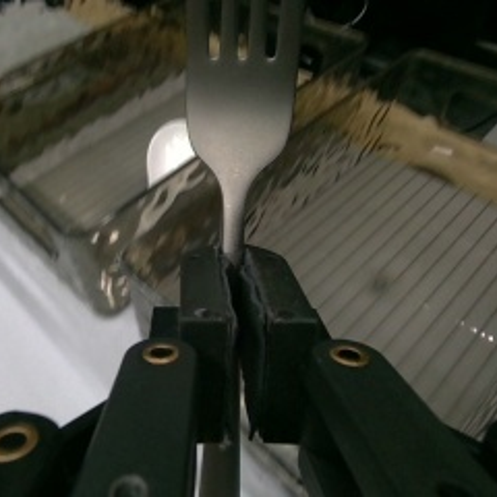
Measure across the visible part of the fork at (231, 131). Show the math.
True span ≈ 1.8 cm
Edge pixels: (189, 131), (288, 131)
Span in the image = 288 - 189 = 99 px
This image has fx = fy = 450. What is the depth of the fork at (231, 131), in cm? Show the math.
Distance = focal length · true span / span in the image = 450 · 1.8 / 99 = 8.2 cm
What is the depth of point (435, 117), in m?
0.317
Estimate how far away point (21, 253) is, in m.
0.311
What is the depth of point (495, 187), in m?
0.307
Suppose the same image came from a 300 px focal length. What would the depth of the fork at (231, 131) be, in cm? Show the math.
Distance = focal length · true span / span in the image = 300 · 1.8 / 99 = 5.5 cm
